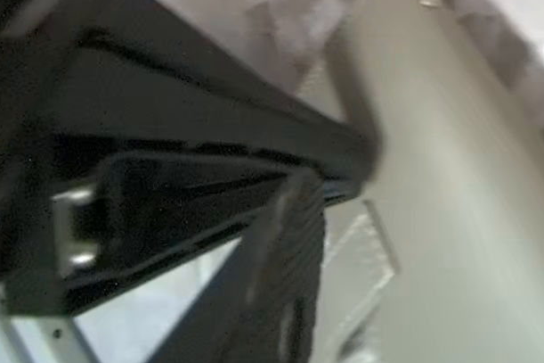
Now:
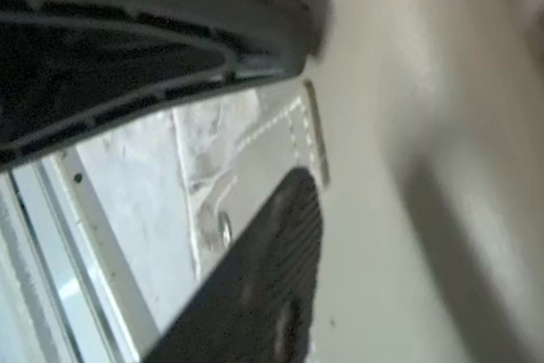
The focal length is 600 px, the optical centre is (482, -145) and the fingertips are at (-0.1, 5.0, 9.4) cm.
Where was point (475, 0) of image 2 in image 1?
[503, 119]
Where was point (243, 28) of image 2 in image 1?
[326, 158]
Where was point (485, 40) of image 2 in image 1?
[517, 148]
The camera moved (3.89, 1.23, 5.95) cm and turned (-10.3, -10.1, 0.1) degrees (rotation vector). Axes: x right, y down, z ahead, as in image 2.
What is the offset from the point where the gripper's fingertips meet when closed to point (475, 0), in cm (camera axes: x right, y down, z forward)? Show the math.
Match in image 1: (503, 119)
Lens distortion: small
Corrected for the turn = (503, 119) rotated by (10.3, 10.1, -0.1) degrees = (607, 2)
Shift in x = 607 - 475 = 132 px
Pixels from centre = 607 - 482 = 125 px
Depth = (focal length * move right - pixels from centre * move ahead) / shift = (600 * 3.89 - 125 * 5.95) / 132 = (2334 - 743.75) / 132 = 1590.25 / 132 = 12.0 cm
Right of the camera ≈ -0.1 cm
Down from the camera ≈ 2.7 cm
Offset = (right, down, depth) - fingertips = (-0.1, 2.7, 12.0) - (-0.1, 5.0, 9.4) = (0.0, -2.3, 2.6) cm
Is that point where the fingertips would close? no
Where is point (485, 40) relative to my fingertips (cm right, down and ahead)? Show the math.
Match in image 1: (517, 148)
Lens distortion: small
Corrected for the turn = (517, 148) rotated by (10.3, 10.1, -0.1) degrees = (620, 29)
Shift in x = 620 - 485 = 135 px
Pixels from centre = 620 - 482 = 138 px
Depth = (focal length * move right - pixels from centre * move ahead) / shift = (600 * 3.89 - 138 * 5.95) / 135 = (2334 - 821.1) / 135 = 1512.9 / 135 = 11.2 cm
Right of the camera ≈ 0.1 cm
Down from the camera ≈ 3.2 cm
Offset = (right, down, depth) - fingertips = (0.1, 3.2, 11.2) - (-0.1, 5.0, 9.4) = (0.2, -1.8, 1.8) cm
Is that point where the fingertips would close? no
